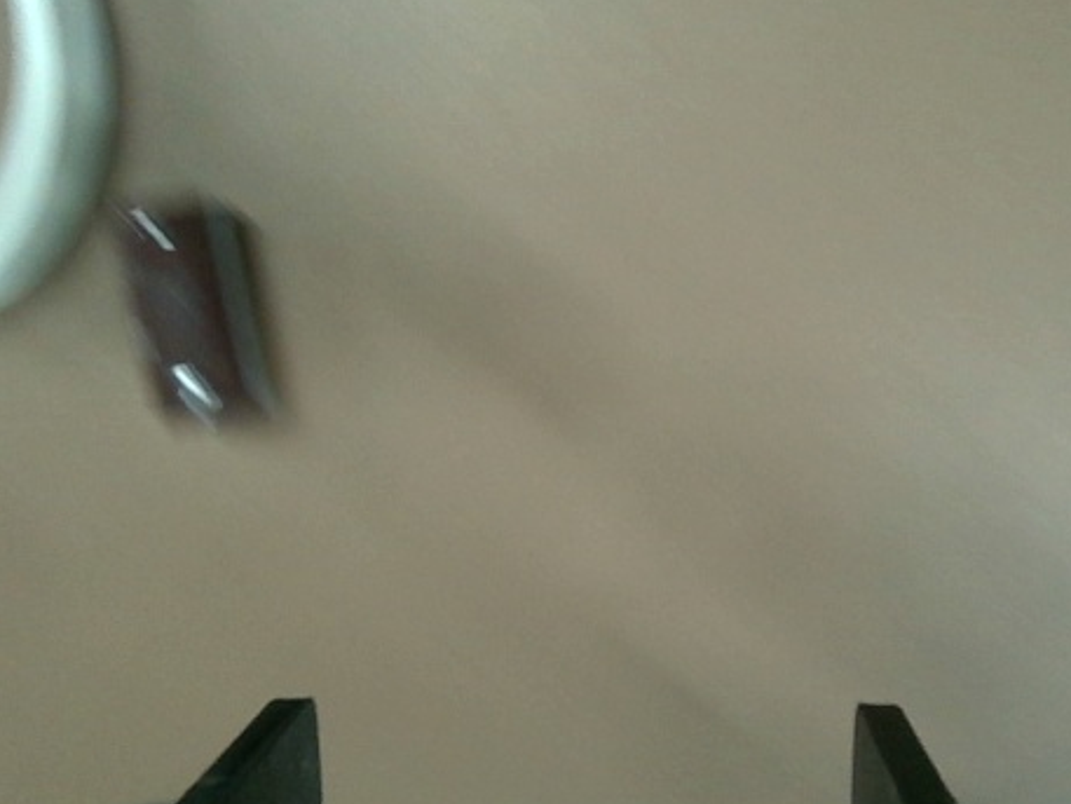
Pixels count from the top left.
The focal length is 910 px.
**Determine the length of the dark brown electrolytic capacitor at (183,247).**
roughly 6.4cm

